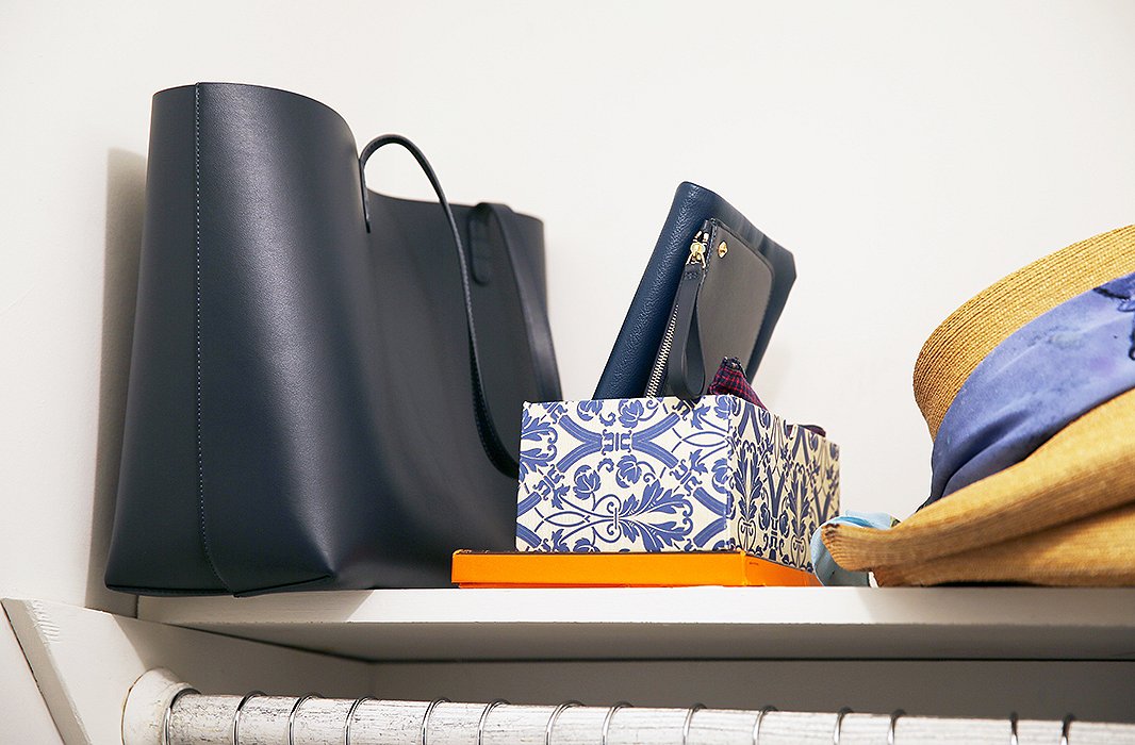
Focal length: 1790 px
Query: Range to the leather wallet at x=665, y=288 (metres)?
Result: The depth is 1.168 metres.
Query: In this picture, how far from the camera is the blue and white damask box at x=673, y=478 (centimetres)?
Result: It's 112.6 centimetres away.
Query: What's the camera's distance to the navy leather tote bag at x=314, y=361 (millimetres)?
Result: Estimated at 1116 millimetres.
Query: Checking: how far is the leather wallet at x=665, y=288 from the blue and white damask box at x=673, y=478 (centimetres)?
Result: Straight line: 12.8 centimetres.
